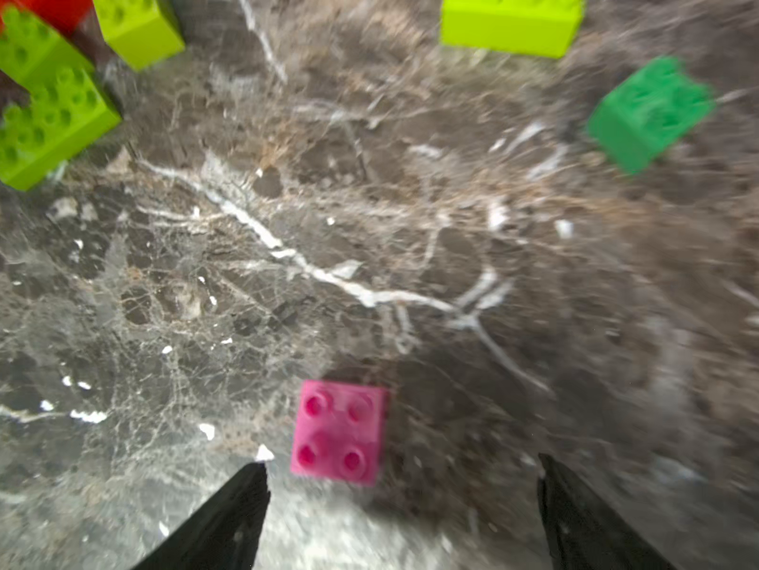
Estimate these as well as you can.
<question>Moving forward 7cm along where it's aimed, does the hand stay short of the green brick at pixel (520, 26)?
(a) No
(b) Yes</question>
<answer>(b) Yes</answer>
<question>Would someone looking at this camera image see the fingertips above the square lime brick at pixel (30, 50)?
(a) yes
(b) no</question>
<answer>(b) no</answer>
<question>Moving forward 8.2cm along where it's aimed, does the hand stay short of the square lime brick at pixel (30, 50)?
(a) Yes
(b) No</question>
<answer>(a) Yes</answer>
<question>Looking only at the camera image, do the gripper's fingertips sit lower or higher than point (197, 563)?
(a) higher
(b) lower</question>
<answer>(a) higher</answer>
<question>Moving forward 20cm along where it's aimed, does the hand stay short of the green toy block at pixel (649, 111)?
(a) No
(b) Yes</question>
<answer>(a) No</answer>
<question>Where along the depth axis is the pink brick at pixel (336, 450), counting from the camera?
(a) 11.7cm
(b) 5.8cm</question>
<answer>(a) 11.7cm</answer>
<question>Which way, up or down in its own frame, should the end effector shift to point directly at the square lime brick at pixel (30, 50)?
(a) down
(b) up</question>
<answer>(b) up</answer>
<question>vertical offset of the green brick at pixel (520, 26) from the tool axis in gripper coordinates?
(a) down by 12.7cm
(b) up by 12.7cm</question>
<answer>(b) up by 12.7cm</answer>
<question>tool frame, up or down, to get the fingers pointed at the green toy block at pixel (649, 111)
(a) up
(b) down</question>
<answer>(a) up</answer>
